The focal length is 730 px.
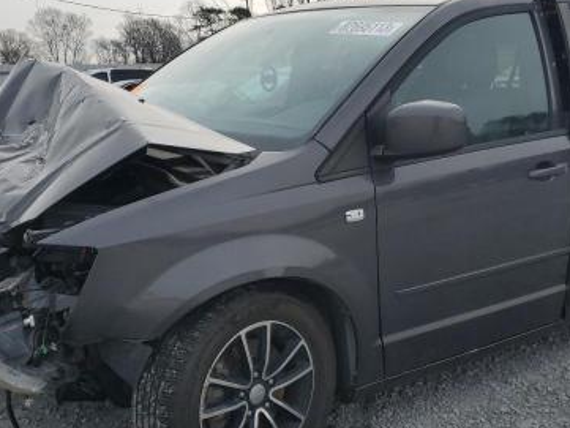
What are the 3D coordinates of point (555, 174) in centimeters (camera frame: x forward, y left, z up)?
(320, -120, 18)

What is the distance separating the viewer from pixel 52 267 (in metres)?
2.51

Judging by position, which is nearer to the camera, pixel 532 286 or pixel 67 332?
pixel 67 332

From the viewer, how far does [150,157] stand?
2.46 meters

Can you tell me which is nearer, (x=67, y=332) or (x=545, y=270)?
(x=67, y=332)

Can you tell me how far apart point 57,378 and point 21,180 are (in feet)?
2.62

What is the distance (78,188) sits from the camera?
241cm

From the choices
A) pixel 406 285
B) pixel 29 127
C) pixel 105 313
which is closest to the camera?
pixel 105 313

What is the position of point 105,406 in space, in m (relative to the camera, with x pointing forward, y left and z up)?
(3.29, 0.81, -0.87)

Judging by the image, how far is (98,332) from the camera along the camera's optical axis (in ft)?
7.57

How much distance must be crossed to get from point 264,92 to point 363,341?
1.14 meters

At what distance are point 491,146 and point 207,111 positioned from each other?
4.05 ft

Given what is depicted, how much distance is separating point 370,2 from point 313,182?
1221 millimetres

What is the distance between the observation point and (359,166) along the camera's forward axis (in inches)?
106

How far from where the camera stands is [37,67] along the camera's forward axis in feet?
12.0

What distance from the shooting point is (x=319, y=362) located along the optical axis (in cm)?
269

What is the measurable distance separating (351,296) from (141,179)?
860 millimetres

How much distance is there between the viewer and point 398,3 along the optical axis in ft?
10.7

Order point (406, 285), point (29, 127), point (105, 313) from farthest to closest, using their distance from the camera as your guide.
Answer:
1. point (29, 127)
2. point (406, 285)
3. point (105, 313)

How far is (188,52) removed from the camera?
13.4 feet

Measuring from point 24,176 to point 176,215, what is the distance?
758 millimetres

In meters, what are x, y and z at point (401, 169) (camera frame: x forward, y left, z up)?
(2.79, -0.45, 0.17)
